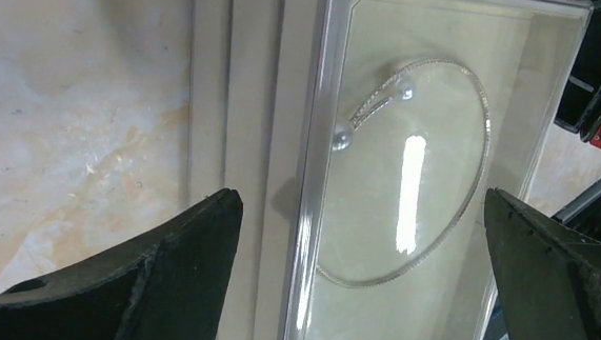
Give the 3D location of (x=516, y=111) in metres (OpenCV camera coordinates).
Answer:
(0.109, -0.030, 0.216)

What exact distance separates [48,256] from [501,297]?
0.19 meters

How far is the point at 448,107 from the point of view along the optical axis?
0.20m

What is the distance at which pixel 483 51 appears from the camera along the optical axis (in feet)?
0.64

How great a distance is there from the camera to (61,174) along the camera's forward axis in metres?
0.20

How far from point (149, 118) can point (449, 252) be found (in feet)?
0.57

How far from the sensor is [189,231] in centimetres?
11.2

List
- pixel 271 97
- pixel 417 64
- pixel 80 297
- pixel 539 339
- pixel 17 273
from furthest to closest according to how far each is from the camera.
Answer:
pixel 17 273
pixel 417 64
pixel 271 97
pixel 539 339
pixel 80 297

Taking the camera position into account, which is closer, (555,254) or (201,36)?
(555,254)

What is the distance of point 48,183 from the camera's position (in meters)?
0.20

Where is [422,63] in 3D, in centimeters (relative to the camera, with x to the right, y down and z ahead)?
(5.1, -4.4, 18.2)

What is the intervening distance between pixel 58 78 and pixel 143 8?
0.140ft

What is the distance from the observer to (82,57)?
18.9cm

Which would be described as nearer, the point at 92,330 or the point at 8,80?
the point at 92,330

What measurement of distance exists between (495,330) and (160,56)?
464mm

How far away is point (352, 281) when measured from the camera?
224mm

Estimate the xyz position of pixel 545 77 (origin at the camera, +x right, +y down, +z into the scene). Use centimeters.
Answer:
(11.6, -4.4, 20.0)

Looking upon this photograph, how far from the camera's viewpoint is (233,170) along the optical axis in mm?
178

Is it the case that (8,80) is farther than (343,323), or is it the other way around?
(343,323)

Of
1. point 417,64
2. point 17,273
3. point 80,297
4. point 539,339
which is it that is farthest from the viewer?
point 17,273

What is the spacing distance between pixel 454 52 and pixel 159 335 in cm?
15.5

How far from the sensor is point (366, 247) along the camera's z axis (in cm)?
21.8

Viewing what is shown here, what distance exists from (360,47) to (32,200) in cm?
14.9
